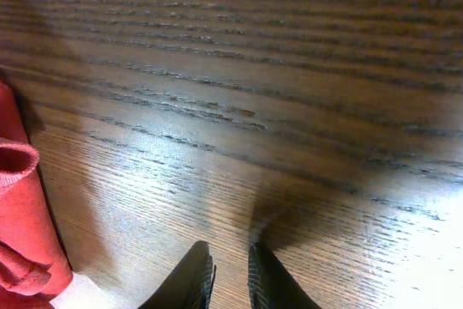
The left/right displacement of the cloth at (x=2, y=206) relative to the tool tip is 11 centimetres left.
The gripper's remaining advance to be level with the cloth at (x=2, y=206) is 4 centimetres.
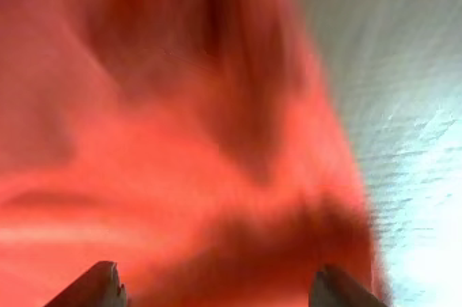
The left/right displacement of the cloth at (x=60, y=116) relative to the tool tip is 4 centimetres left.
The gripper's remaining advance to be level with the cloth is 3 centimetres.
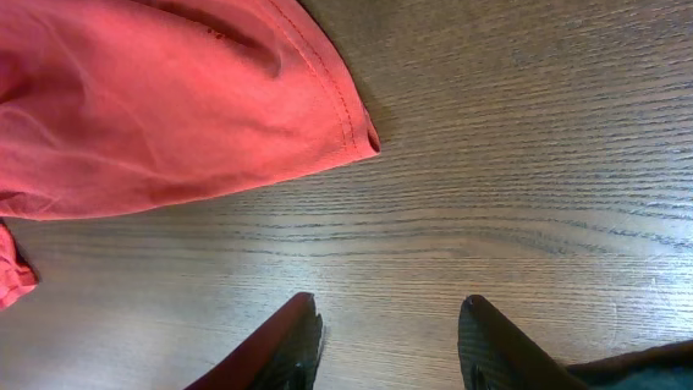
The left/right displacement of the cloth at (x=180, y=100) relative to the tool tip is 12 centimetres left.
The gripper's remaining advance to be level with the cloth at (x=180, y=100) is 15 centimetres.
